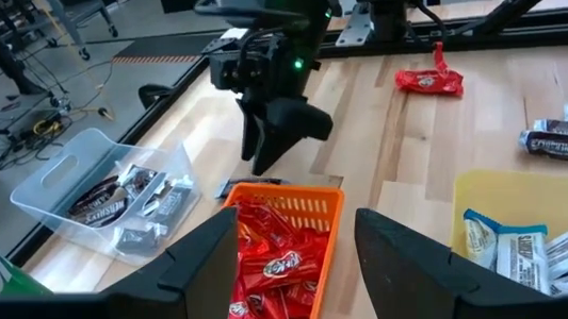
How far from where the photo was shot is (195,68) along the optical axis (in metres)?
0.698

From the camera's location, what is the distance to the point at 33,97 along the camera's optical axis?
3275 mm

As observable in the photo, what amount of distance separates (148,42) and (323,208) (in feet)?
13.530

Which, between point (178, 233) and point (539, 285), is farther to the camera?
point (178, 233)

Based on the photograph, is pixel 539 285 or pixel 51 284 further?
pixel 51 284

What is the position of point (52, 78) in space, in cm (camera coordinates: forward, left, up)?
(364.4, 254.3, 89.6)

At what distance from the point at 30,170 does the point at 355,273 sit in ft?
9.330

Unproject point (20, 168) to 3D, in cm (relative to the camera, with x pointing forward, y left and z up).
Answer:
(247.1, 197.9, -6.8)

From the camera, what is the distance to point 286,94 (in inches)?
14.78

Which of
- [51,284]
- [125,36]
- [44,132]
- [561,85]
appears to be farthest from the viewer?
[125,36]

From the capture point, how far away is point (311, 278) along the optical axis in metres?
0.291

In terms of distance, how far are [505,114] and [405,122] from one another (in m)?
0.111

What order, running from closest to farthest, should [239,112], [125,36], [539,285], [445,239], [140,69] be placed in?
[539,285] < [445,239] < [239,112] < [140,69] < [125,36]

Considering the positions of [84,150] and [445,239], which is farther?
[84,150]

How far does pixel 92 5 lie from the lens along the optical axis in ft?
13.687

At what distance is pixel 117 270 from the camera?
0.379 metres

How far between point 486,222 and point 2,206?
275.2 cm

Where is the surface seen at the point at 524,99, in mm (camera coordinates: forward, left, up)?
(430, -290, 73)

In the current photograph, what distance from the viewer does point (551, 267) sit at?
257mm

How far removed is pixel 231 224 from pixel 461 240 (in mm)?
244

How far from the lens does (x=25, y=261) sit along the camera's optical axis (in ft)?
1.370

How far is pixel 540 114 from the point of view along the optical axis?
0.406 meters

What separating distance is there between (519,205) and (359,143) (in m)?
0.190
